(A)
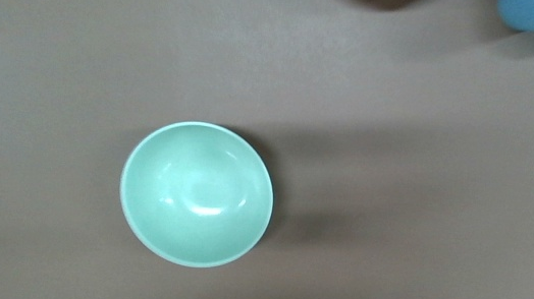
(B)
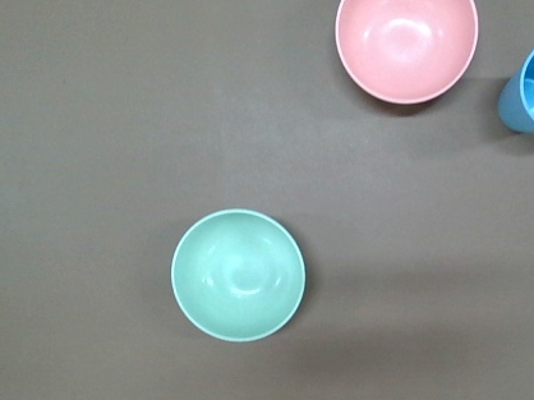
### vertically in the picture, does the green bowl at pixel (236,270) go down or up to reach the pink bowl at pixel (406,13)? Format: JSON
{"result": "up"}

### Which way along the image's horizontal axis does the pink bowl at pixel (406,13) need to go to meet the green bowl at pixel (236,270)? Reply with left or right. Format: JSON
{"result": "left"}

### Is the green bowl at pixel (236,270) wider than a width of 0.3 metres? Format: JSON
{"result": false}

